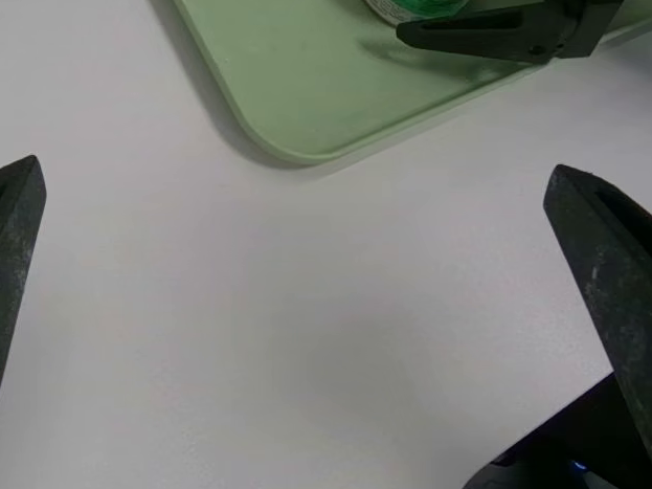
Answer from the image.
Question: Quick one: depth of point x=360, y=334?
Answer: 0.289 m.

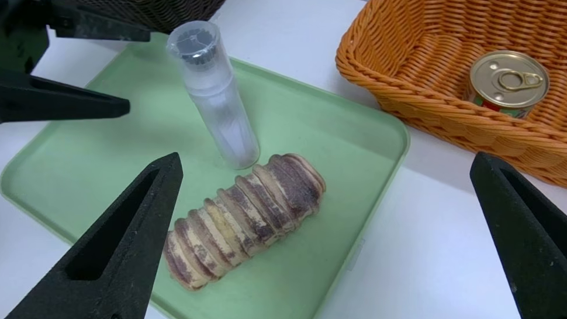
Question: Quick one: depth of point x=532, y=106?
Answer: 0.322 m.

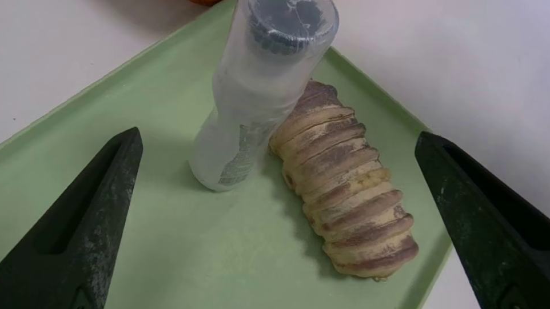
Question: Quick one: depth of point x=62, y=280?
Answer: 0.066 m.

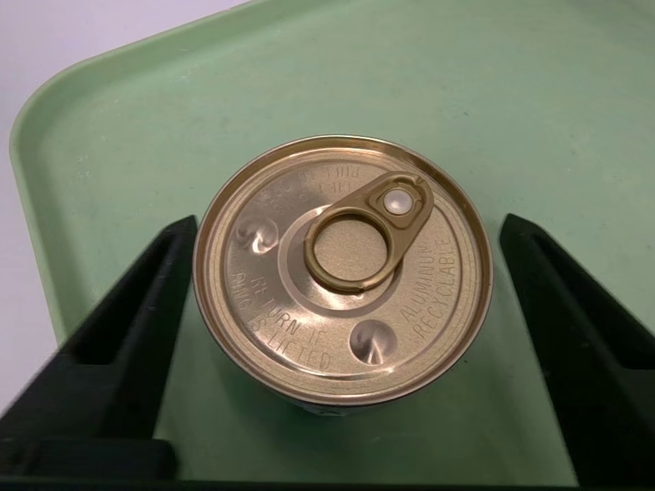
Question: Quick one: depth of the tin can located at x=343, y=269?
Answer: 0.100 m.

